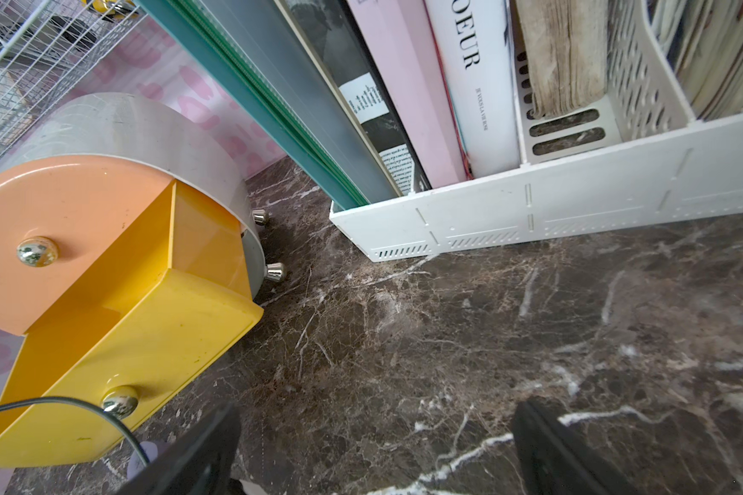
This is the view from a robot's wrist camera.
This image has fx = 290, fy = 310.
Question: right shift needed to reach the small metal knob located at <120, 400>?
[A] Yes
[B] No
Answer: B

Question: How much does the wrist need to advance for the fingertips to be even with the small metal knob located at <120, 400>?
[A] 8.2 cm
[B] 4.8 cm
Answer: A

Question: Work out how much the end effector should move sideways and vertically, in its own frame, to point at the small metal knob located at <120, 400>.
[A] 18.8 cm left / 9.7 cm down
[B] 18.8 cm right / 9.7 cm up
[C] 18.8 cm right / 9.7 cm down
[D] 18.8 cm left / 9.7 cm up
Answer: A

